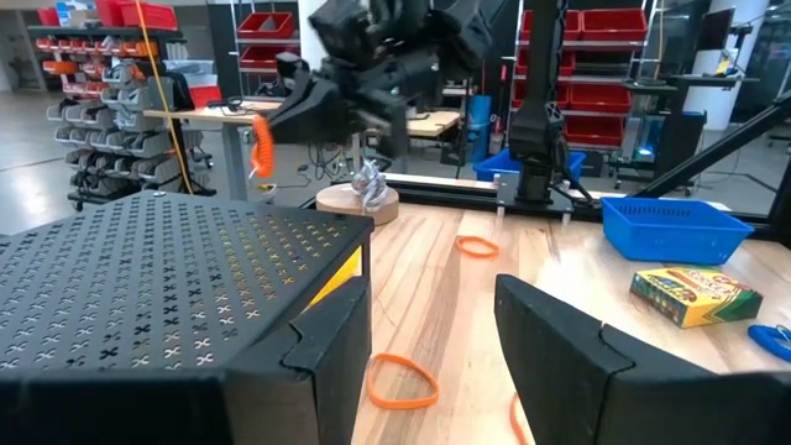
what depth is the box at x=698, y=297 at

40.5 cm.

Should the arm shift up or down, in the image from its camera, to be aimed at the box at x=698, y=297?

Down.

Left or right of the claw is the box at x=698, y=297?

Right.

